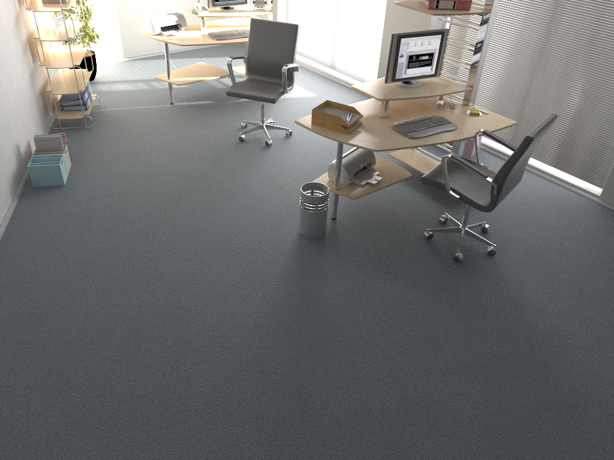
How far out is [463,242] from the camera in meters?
4.03

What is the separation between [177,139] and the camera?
525cm

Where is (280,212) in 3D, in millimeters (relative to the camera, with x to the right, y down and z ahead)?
(-213, -137, 4254)

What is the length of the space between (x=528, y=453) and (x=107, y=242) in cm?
298

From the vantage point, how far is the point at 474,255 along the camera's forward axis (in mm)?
3911

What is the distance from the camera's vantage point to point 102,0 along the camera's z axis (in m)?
6.61

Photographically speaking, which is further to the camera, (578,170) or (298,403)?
(578,170)

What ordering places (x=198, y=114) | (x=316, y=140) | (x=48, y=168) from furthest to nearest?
1. (x=198, y=114)
2. (x=316, y=140)
3. (x=48, y=168)

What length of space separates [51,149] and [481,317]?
370 centimetres

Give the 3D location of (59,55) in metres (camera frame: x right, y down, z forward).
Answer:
(-2.43, -1.72, 5.22)

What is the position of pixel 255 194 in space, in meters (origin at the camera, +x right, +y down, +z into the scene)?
(-0.43, -0.29, 4.46)

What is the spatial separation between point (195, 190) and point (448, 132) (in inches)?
82.3

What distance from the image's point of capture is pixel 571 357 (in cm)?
313

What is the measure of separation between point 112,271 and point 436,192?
2723 millimetres

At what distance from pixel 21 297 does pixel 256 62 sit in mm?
3082

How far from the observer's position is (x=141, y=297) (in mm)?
3376

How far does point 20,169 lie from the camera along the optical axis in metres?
4.41

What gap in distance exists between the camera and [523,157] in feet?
11.0

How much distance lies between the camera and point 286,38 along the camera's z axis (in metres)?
5.06

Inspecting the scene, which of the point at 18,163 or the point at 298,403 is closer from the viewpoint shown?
the point at 298,403

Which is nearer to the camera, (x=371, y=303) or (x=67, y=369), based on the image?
(x=67, y=369)

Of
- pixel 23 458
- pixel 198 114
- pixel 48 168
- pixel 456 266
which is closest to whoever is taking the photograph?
pixel 23 458

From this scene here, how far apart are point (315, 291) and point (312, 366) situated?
2.08ft
